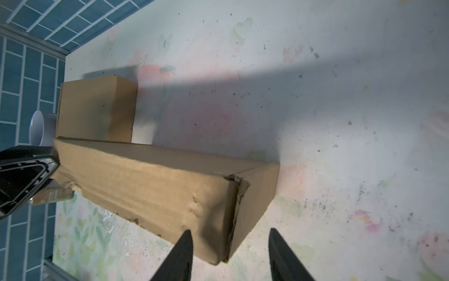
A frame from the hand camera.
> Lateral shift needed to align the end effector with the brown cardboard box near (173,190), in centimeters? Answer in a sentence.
The left/right displacement of the brown cardboard box near (173,190) relative to the tool tip is 3.9 centimeters left.
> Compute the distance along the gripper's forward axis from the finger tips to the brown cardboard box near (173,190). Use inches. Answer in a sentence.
Along the gripper's pointing direction, the brown cardboard box near (173,190) lies ahead of the fingertips by 1.1 inches.
